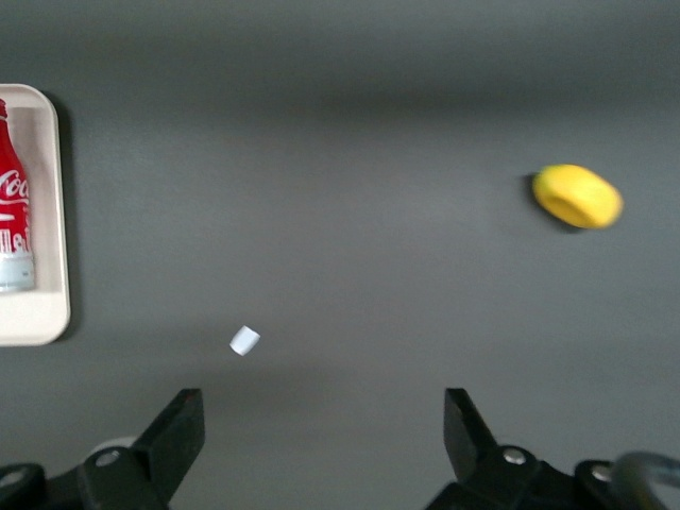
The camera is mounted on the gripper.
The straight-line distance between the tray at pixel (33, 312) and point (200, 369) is 18.5 centimetres.
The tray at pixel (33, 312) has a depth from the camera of 42.9 centimetres.
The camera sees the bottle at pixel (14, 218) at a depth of 40.4 centimetres.
